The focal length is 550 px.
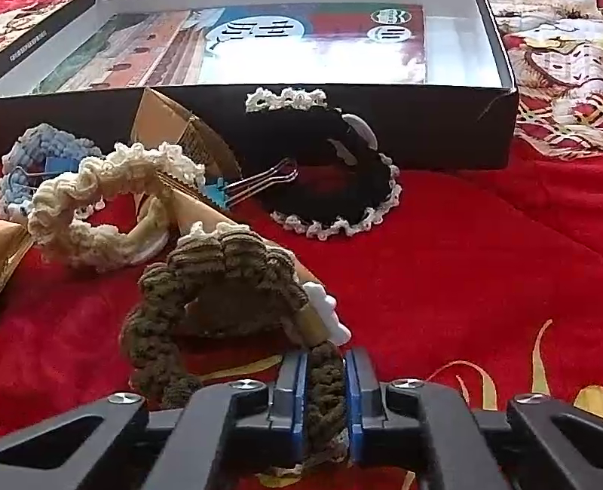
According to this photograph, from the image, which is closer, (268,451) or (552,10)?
(268,451)

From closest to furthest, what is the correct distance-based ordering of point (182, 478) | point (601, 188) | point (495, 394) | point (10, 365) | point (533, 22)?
point (182, 478), point (495, 394), point (10, 365), point (601, 188), point (533, 22)

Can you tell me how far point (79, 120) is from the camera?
0.265 m

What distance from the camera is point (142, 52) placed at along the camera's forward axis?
379 mm

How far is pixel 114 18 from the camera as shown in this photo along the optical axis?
17.17 inches

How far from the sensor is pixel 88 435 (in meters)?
0.081

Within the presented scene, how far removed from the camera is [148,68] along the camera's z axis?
35.5 cm

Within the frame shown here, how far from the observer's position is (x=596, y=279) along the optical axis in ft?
0.621

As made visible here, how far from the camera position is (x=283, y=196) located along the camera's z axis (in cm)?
23.5

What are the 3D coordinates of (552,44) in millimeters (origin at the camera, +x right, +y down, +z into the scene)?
(175, -140, 348)

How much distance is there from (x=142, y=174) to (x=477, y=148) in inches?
5.62

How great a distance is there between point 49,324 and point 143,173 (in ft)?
0.220

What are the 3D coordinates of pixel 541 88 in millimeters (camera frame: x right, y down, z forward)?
(142, -92, 304)

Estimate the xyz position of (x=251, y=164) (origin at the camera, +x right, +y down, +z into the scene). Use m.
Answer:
(-0.023, -0.037, 0.260)

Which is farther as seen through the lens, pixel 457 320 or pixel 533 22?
pixel 533 22

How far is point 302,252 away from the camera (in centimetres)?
21.8

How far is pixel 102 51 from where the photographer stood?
0.387m

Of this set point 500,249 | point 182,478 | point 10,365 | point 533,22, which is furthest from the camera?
point 533,22

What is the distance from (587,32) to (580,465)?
15.84 inches

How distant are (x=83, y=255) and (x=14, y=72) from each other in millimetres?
221

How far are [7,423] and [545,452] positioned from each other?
0.167m

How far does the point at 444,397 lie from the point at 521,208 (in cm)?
15.7
